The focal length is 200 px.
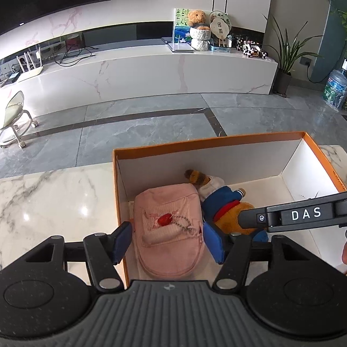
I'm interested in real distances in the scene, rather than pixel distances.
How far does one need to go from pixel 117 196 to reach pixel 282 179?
12.23 inches

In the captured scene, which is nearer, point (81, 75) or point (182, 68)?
point (81, 75)

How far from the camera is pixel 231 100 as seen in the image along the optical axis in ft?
4.264

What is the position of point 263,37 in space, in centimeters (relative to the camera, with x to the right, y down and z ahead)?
(76.0, -114.7, 125.3)

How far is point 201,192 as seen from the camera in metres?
0.262

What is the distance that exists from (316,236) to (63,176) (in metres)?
0.463

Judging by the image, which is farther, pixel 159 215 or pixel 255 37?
pixel 255 37

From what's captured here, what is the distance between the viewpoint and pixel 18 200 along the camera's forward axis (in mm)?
290

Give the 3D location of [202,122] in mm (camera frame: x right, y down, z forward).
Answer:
(171, -299, 1121)

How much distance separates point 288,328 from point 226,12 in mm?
1648

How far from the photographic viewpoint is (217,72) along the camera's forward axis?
48.32 inches

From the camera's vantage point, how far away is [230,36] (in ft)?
4.039

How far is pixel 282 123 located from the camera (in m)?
1.186

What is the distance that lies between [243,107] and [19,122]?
1.570m

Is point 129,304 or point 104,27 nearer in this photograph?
point 129,304

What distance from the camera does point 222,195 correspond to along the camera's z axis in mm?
255

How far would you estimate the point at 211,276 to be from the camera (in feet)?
0.761

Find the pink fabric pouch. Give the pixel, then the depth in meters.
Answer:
(168, 230), 0.228 meters
